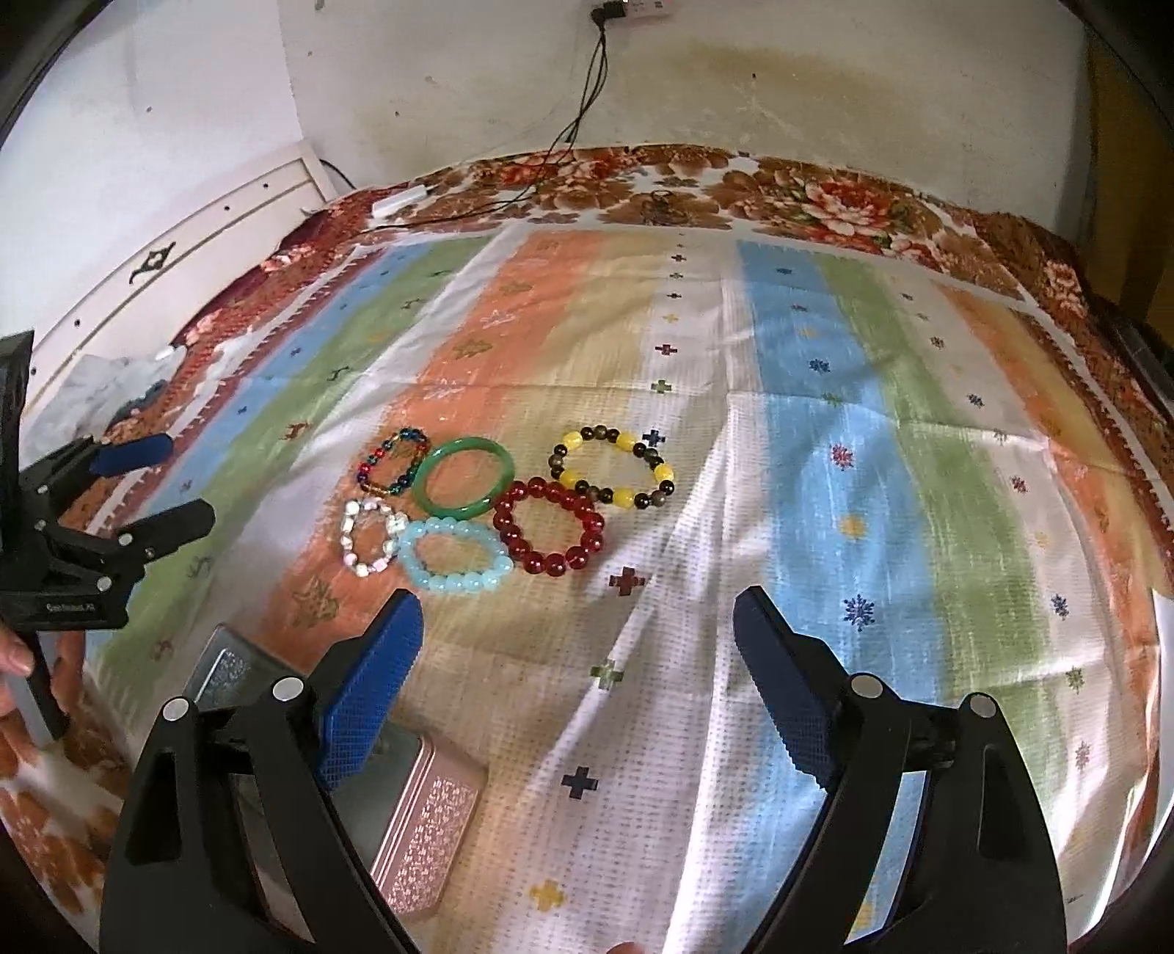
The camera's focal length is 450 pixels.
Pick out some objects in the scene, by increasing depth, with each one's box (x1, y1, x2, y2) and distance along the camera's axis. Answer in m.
1. pink jewelry box: [184, 625, 487, 920], 0.113 m
2. red bead bracelet: [492, 476, 605, 578], 0.252 m
3. light blue bead bracelet: [398, 517, 514, 594], 0.255 m
4. multicolored bead bracelet: [548, 425, 675, 509], 0.277 m
5. multicolored bead bracelet: [340, 497, 409, 578], 0.281 m
6. green jade bangle: [412, 437, 514, 520], 0.288 m
7. multicolored bead bracelet: [356, 428, 431, 497], 0.311 m

